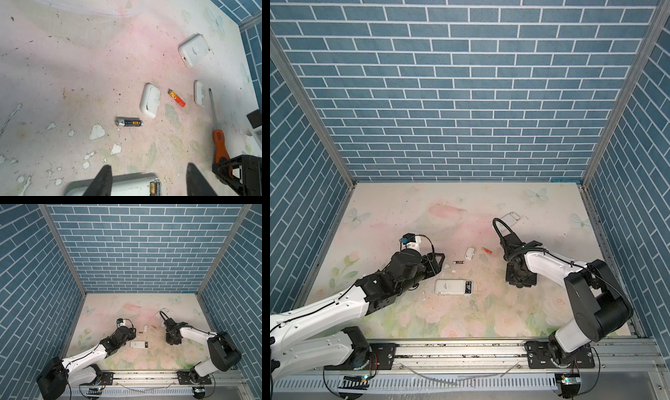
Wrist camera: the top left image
Hey, is the white cover @ 149,100 within 22 cm of your fingertips right now? True or false?
=> True
Tell me the gap between the fingertips and the black battery @ 129,122.
=> 13.8 cm
Measured only along the gripper's pointing direction, how far away from the fingertips is the seated battery @ 154,189?
=> 7.1 cm
Seen from my wrist camera, is the seated battery @ 154,189 above or below my line, and how far?
=> 14.1 cm down
Under 20 cm from my fingertips to the screwdriver @ 213,109? True or false?
=> False
Exercise: find the lateral displacement from the fingertips to the orange battery @ 176,98.
=> 6.2 cm to the right
